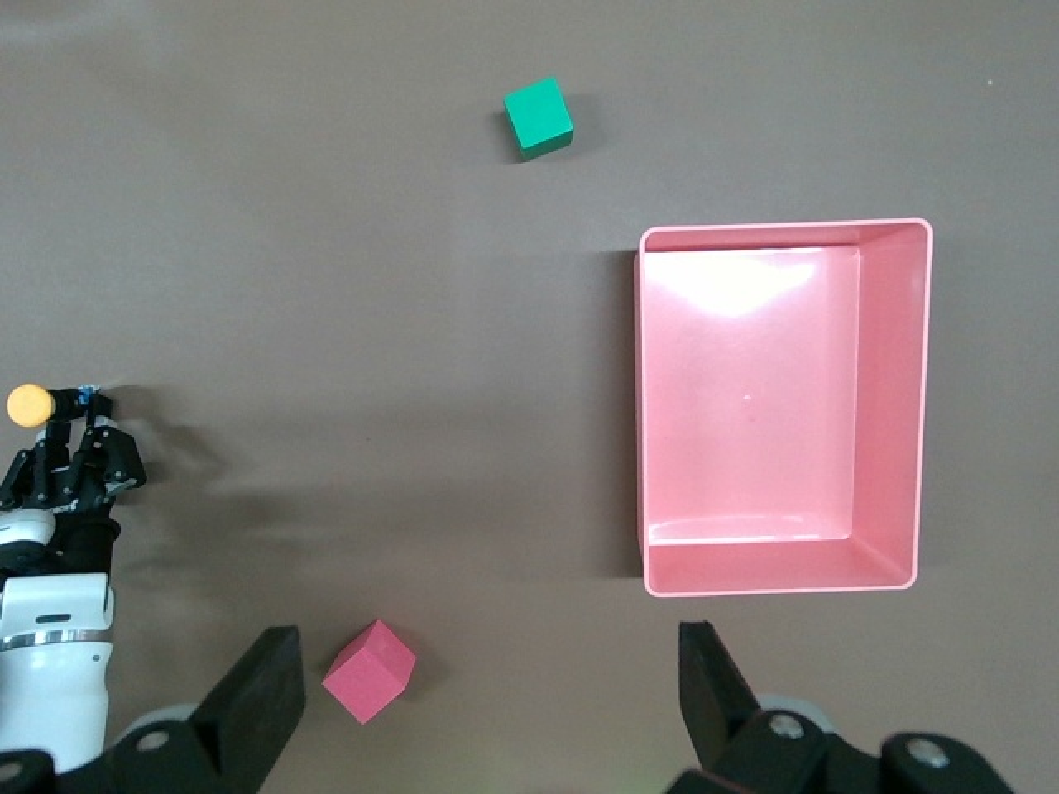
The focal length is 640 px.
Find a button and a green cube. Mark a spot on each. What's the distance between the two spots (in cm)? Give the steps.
Button: at (28, 402), depth ≈ 57.0 cm
Green cube: at (538, 116), depth ≈ 56.5 cm
Offset across the image ≈ 52.4 cm
Depth offset = 57.0 - 56.5 = 0.5 cm
Distance = √(offset across the image² + depth offset²) = √(52.4² + 0.5²) = 52.4 cm
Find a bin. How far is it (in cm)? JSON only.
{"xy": [778, 571], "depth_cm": 60.1}
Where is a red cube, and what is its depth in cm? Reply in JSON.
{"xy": [368, 670], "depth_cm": 62.1}
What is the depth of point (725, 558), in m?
0.63
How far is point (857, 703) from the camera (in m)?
0.69
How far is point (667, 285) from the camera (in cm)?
63.0
